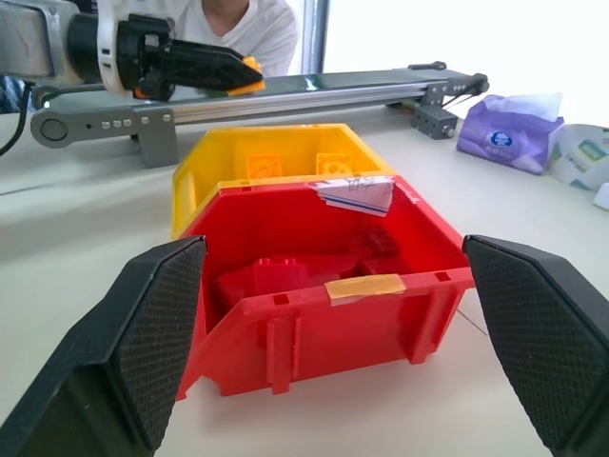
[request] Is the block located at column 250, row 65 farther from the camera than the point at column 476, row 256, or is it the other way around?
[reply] the block located at column 250, row 65
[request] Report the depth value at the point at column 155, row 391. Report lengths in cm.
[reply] 6.7 centimeters
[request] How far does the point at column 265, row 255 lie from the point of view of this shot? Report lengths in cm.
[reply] 28.1 centimeters
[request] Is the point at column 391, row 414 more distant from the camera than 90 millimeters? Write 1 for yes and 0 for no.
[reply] 1
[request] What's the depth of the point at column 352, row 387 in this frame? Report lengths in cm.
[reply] 22.5 centimeters
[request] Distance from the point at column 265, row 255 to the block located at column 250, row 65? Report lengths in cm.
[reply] 16.8 centimeters
